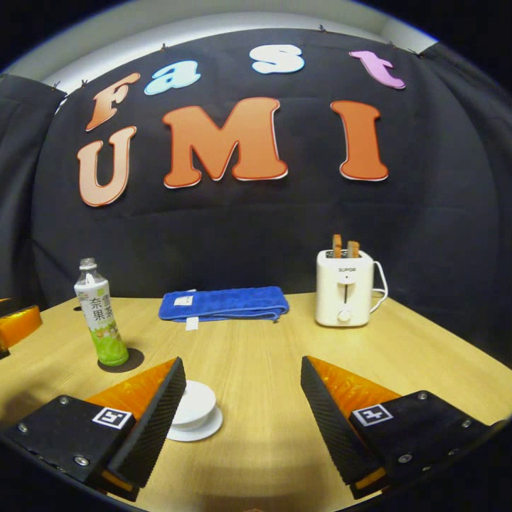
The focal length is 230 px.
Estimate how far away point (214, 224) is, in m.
0.669
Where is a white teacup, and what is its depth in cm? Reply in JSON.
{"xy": [195, 411], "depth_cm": 16.5}
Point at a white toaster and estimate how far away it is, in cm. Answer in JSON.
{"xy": [345, 288], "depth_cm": 41.5}
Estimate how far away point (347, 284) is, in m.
0.412
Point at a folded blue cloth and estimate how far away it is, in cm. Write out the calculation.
Pixel: (223, 304)
Edge pixels: (158, 313), (287, 302)
Size in pixels = √((287 - 158)² + (313 - 302)²) = 129 px
Actual size ≈ 35.5 cm
Distance from the camera = focal length · actual size / size in pixels = 230 · 35.5 / 129 = 63.3 cm
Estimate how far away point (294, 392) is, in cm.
25.0
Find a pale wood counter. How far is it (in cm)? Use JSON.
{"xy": [266, 370], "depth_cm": 31.7}
